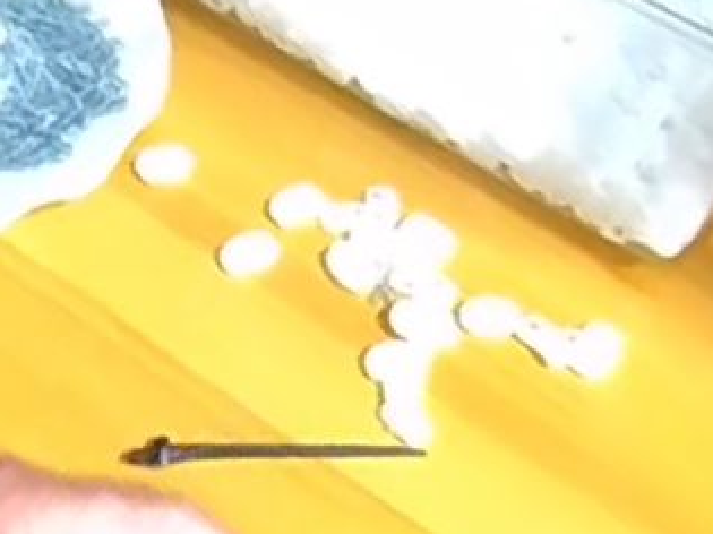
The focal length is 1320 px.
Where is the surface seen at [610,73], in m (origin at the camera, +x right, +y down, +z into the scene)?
(0.106, -0.081, 0.563)

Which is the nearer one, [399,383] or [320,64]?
[399,383]

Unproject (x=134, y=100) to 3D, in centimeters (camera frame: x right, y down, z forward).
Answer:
(-9.1, -6.8, 53.6)

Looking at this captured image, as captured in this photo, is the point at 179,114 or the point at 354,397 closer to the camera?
the point at 354,397

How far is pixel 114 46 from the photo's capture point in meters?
0.555

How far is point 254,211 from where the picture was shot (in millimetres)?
530

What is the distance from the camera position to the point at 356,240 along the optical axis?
1.725 ft

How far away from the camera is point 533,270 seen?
1.738 feet

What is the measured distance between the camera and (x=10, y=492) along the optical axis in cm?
33.2

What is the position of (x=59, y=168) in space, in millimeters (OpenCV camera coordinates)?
(-118, -39, 517)

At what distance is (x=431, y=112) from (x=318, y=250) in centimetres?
7.5

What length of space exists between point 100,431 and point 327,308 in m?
0.098

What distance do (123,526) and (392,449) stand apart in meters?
0.158

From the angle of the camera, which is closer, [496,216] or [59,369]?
[59,369]

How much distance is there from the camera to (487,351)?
1.651 ft

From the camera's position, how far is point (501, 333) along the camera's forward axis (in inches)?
20.08

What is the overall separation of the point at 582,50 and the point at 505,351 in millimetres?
145

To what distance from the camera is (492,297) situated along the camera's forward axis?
0.516 m

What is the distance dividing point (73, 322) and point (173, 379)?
46 millimetres

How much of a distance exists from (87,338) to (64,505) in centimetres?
17.1

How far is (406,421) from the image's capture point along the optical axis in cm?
48.4
